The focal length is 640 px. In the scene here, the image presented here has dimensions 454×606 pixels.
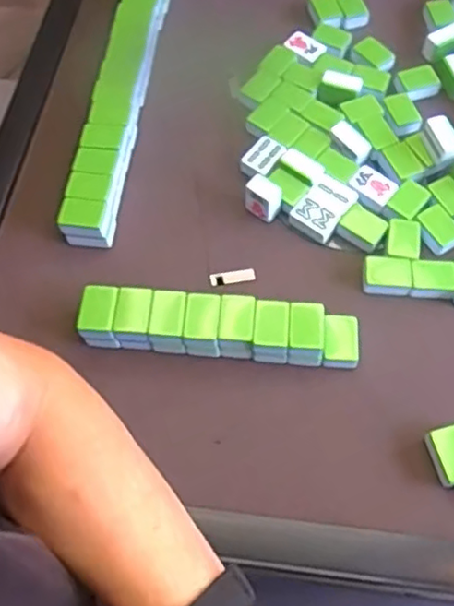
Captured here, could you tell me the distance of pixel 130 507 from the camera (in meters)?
0.381

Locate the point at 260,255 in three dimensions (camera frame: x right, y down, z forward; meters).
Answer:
(0.041, -0.057, 0.764)

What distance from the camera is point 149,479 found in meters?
0.396

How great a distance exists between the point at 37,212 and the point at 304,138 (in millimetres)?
342

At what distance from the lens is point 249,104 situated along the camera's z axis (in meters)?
0.827

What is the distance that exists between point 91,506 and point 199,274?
1.345 feet

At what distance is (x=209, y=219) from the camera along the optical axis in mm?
794

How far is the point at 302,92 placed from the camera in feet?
2.690

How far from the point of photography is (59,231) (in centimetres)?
75.8

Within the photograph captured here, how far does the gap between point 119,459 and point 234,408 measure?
0.326 metres

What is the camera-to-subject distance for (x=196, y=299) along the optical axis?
0.688m

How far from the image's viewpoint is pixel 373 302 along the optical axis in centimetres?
72.7

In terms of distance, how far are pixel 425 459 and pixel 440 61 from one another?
0.524 meters

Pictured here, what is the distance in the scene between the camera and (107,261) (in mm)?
784

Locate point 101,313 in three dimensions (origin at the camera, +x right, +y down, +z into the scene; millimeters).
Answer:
(-131, 9, 678)

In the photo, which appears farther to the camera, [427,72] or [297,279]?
[427,72]

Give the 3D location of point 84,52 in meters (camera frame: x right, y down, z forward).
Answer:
(-0.198, -0.347, 0.861)

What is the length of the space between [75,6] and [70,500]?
2.470 ft

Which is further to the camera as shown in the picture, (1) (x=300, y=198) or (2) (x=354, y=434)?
(1) (x=300, y=198)

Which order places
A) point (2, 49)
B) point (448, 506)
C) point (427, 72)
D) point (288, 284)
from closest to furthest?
point (448, 506)
point (288, 284)
point (427, 72)
point (2, 49)

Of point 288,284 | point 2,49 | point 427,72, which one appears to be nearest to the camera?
point 288,284

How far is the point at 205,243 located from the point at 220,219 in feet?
0.131

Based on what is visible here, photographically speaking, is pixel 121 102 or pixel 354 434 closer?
pixel 354 434
